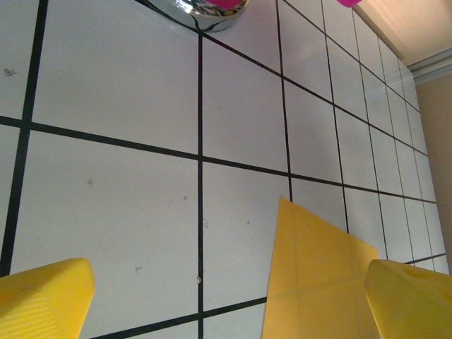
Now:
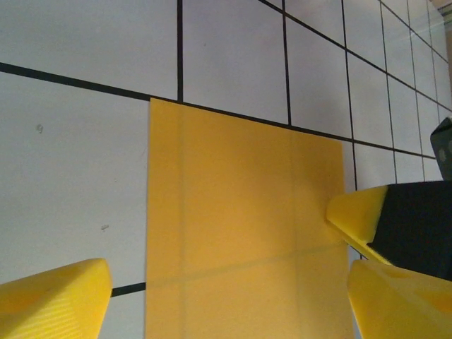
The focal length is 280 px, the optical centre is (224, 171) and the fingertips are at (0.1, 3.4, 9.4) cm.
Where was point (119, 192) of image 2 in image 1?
[151, 236]
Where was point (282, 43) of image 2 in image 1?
[281, 102]
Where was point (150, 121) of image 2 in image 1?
[177, 173]
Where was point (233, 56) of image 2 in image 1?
[242, 115]
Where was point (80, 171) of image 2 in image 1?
[120, 219]
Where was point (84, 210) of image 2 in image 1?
[122, 253]
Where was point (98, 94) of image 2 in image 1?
[136, 152]
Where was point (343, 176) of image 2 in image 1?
[336, 217]
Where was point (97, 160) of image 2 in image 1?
[134, 209]
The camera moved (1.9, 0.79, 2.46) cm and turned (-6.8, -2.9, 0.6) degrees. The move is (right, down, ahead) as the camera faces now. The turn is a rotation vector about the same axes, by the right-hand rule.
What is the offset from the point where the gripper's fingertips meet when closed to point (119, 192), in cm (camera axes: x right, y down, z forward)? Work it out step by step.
Same point in image 1: (151, 236)
Lens distortion: small
Without the rotation = (151, 236) rotated by (6.8, 2.9, -0.6) degrees = (168, 202)
Parallax in x = 168 - 119 = 49 px
Pixels from centre = 168 - 224 = -56 px
Depth = (focal length * move right - pixels from centre * move ahead) / parallax = (280 * 1.9 - (-56) * 2.46) / 49 = (532 - (-137.76)) / 49 = 669.76 / 49 = 13.7 cm
Right of the camera = (x - centre x) * depth / focal length = (119 - 224) * 13.7 / 280 = -5.1 cm
Down from the camera = (y - centre y) * depth / focal length = (192 - 171) * 13.7 / 280 = 1.0 cm
From the fingertips = (right, down, depth) - fingertips = (-5.1, 1.0, 13.7) - (0.1, 3.4, 9.4) = (-5.2, -2.4, 4.3) cm
Between the fingers? no
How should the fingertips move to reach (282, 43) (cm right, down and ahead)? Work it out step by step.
Same point in image 1: (281, 102)
Lens distortion: small
Without the rotation = (281, 102) rotated by (6.8, 2.9, -0.6) degrees = (297, 64)
Parallax in y = 64 - 43 = 21 px
Pixels from centre = 64 - 171 = -107 px
Depth = (focal length * move down - pixels from centre * move ahead) / parallax = (280 * 0.79 - (-107) * 2.46) / 21 = (221.2 - (-263.22)) / 21 = 484.42 / 21 = 23.1 cm
Right of the camera = (x - centre x) * depth / focal length = (282 - 224) * 23.1 / 280 = 4.8 cm
Down from the camera = (y - centre y) * depth / focal length = (43 - 171) * 23.1 / 280 = -10.6 cm
From the fingertips = (right, down, depth) - fingertips = (4.8, -10.6, 23.1) - (0.1, 3.4, 9.4) = (4.7, -14.0, 13.7) cm
Between the fingers? no
